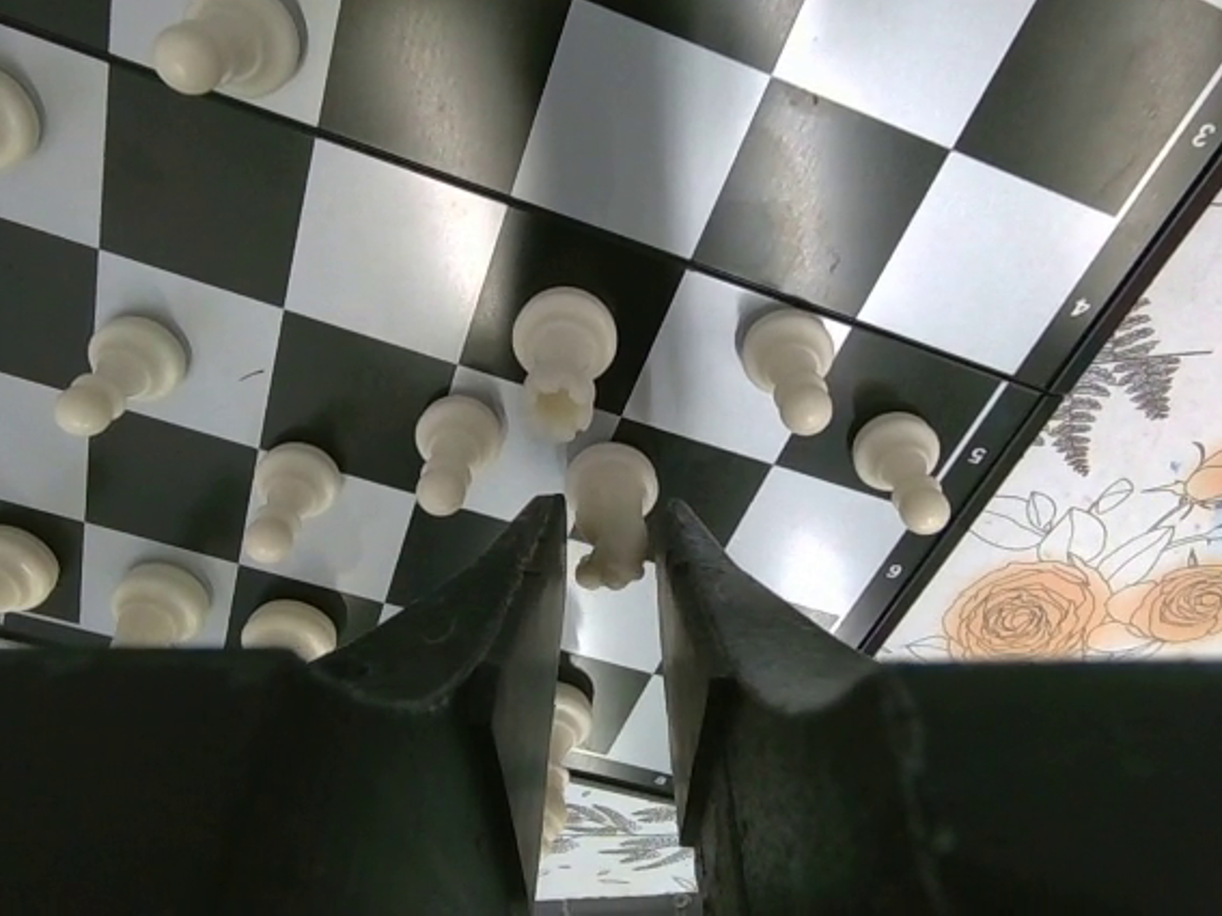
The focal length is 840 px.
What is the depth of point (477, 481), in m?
0.165
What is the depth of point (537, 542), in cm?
11.6
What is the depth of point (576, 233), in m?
0.139
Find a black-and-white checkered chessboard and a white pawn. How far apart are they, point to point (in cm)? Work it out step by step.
Black-and-white checkered chessboard: at (906, 108), depth ≈ 12.8 cm
White pawn: at (134, 354), depth ≈ 14.3 cm
Difference in the image plane ≈ 13.2 cm
Depth difference = 14.3 - 12.8 = 1.5 cm
Total distance = √(difference in the image plane² + depth difference²) = √(13.2² + 1.5²) = 13.3 cm
